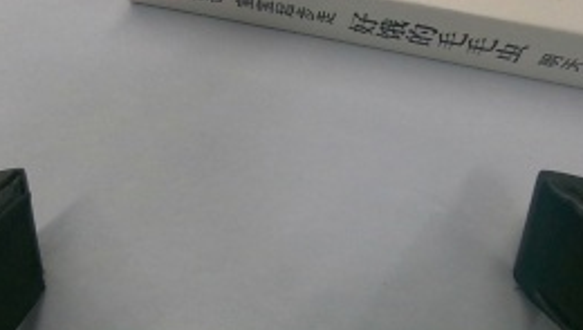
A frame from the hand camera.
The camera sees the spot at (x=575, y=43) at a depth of 0.13 meters.
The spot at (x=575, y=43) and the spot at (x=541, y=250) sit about 0.07 meters from each other.
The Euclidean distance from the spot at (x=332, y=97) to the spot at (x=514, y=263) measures 0.06 meters.
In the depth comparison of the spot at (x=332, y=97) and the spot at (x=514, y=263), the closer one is the spot at (x=514, y=263).
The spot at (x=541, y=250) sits 0.08 meters from the camera.
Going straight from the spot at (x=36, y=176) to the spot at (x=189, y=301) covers 0.05 meters.
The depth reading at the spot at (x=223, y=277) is 0.10 meters.
